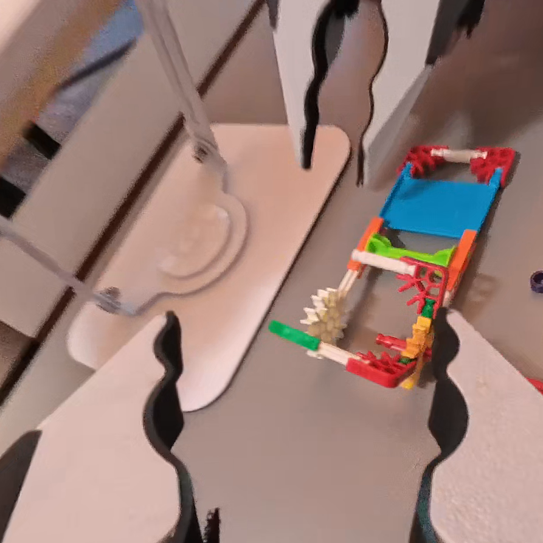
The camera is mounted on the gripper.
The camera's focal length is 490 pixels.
**Question:** what depth is the spot at pixel (371,185) at
Answer in cm.
**Answer:** 32.8 centimeters

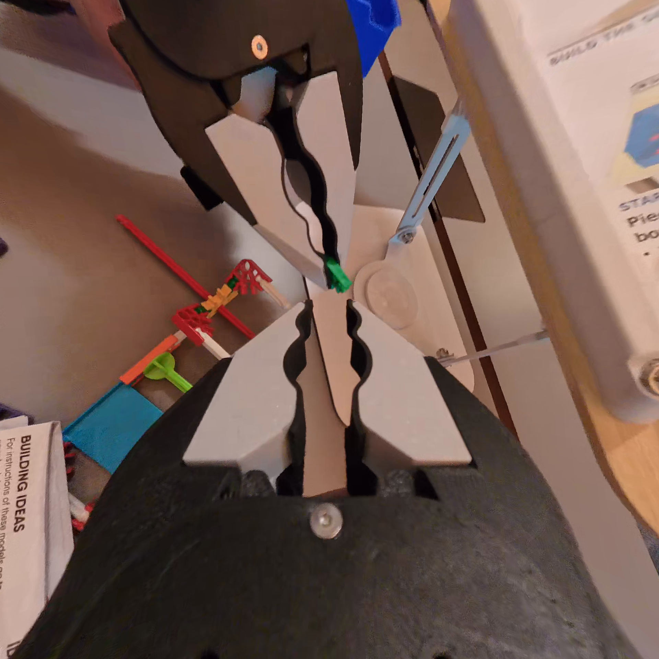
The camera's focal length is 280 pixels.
**Question:** what depth is the spot at pixel (468,528) at
Answer in cm.
**Answer:** 4.9 centimeters

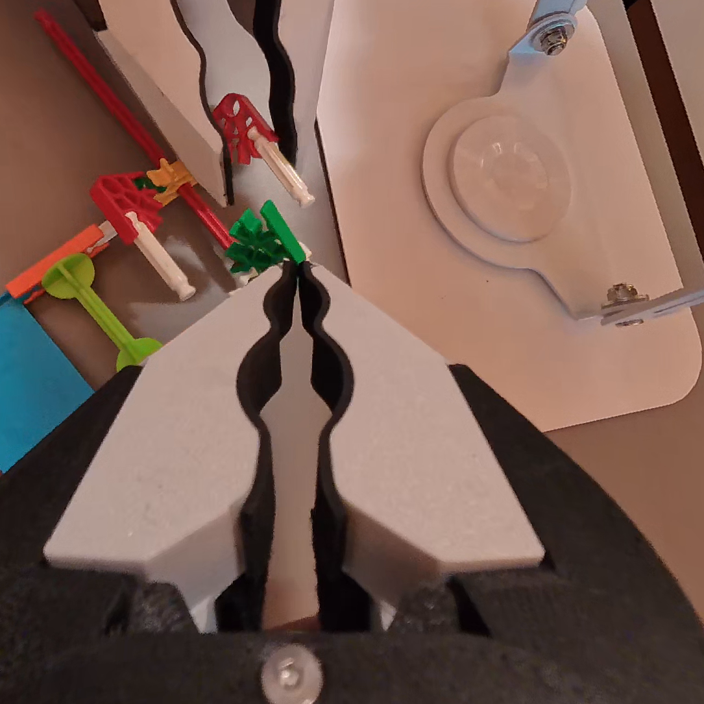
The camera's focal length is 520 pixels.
**Question:** what depth is the spot at pixel (90,260) at
Answer in cm.
**Answer:** 18.1 centimeters

